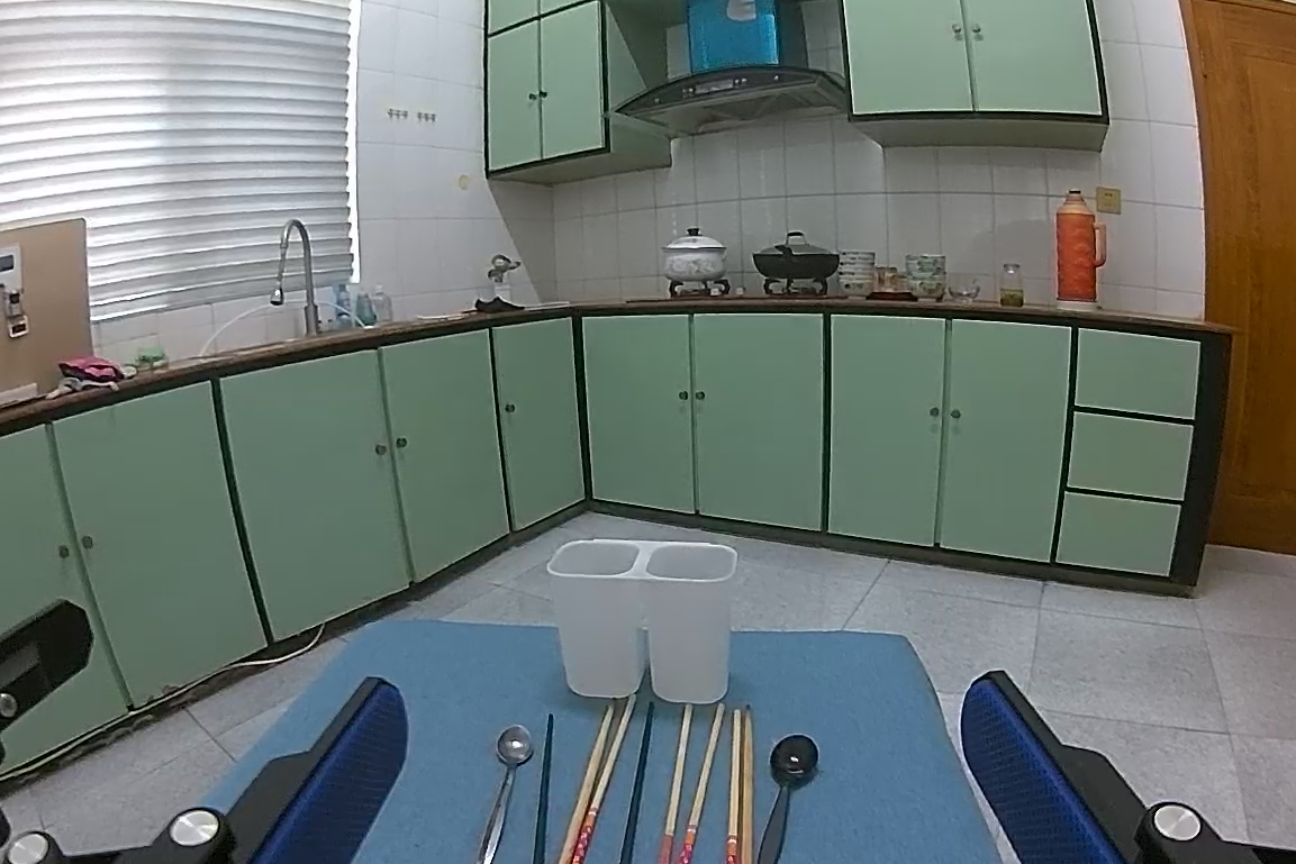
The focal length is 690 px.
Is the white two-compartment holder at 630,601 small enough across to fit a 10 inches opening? Yes.
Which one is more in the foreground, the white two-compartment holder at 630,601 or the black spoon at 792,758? The black spoon.
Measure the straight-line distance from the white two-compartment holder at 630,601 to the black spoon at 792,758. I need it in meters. 0.177 meters.
